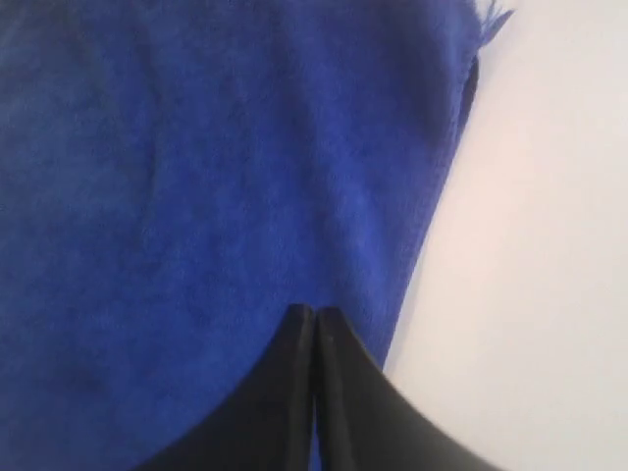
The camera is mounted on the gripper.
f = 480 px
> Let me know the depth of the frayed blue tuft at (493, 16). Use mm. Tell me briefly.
Close to 240 millimetres.
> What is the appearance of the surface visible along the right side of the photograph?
The surface along the right side is plain, pale and smooth in appearance.
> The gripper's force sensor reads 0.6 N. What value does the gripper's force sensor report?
The gripper's force sensor reports 0.6 N.
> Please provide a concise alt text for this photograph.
A close view of dark blue fabric beside a pale surface, with a dark pointed shape at the lower edge.
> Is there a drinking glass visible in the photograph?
No, there is no drinking glass visible in the photograph.
